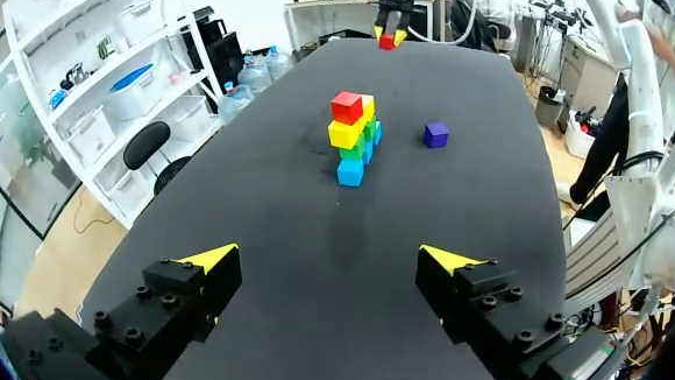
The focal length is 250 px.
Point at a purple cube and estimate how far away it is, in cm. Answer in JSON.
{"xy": [437, 131], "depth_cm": 37.2}
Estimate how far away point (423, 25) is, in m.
2.156
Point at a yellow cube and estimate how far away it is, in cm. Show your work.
Location: (343, 135)
Edges: (329, 135), (360, 135)
Apparent size = 360 - 329 = 31 px
True size: about 4.0 cm
Distance from the camera = focal length * true size / apparent size = 250 * 4.0 / 31 = 32.3 cm
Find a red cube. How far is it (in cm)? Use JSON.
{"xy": [346, 104], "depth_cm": 30.2}
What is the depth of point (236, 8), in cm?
207.7
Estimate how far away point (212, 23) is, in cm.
166.7
